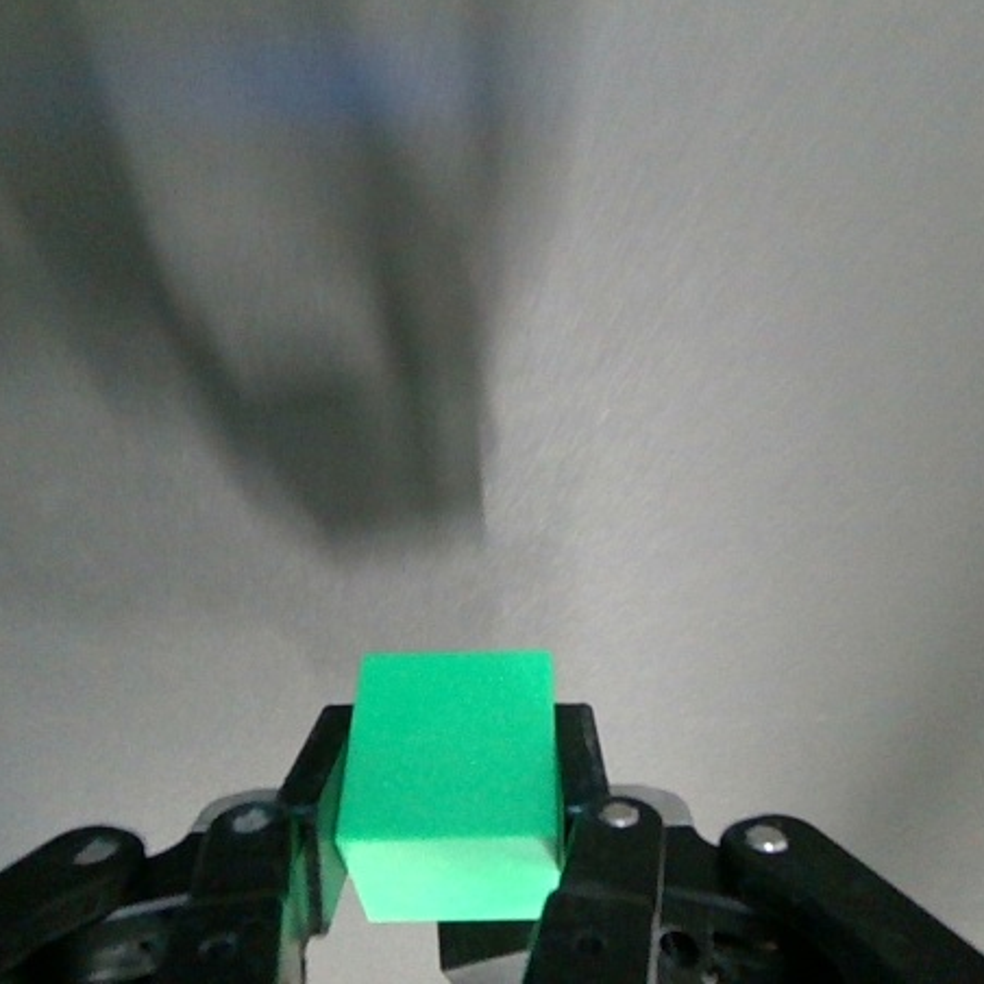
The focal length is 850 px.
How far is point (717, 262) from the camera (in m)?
0.155
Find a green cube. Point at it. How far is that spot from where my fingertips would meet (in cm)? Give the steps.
Where the fingertips would meet: at (458, 789), depth ≈ 16.4 cm
Green cube: at (449, 826), depth ≈ 12.6 cm
Forward = object depth − fingertip depth = 12.6 − 16.4 = -3.8 cm
Right of the fingertips ≈ 0.1 cm
Down from the fingertips ≈ -0.9 cm
Total distance = √(forward² + right² + down²) = √((-3.8)² + 0.1² + (-0.9)²) = 3.9 cm
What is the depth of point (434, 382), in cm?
16.3
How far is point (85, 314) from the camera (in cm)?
14.4
